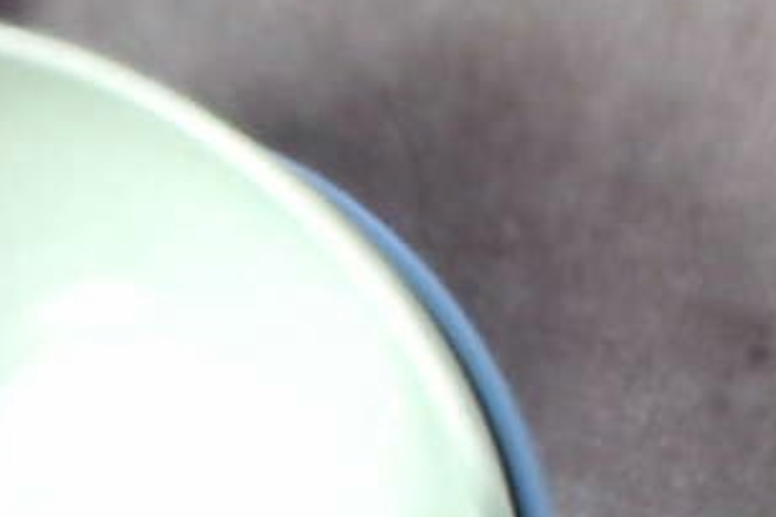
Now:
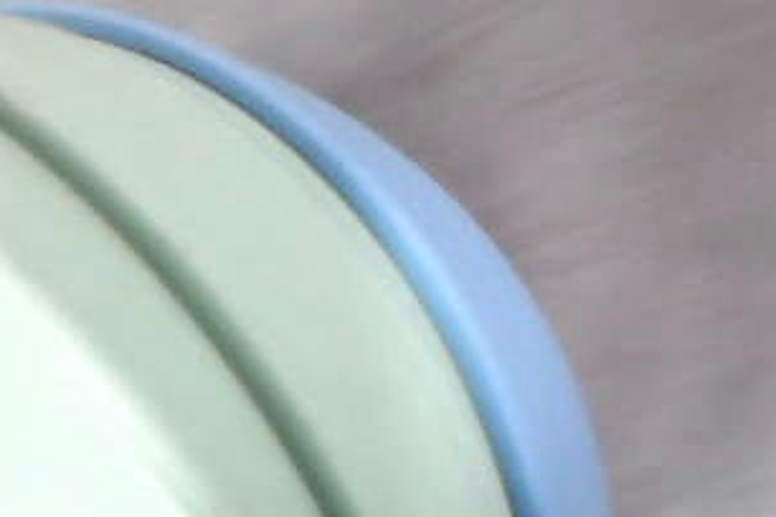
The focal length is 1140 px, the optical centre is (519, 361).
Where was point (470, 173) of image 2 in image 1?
out of view
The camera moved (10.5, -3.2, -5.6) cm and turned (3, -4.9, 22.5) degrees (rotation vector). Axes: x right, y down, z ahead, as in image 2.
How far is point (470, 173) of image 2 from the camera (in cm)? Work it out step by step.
Match in image 1: out of view, so can't triangulate
Depth ≈ 23.3 cm
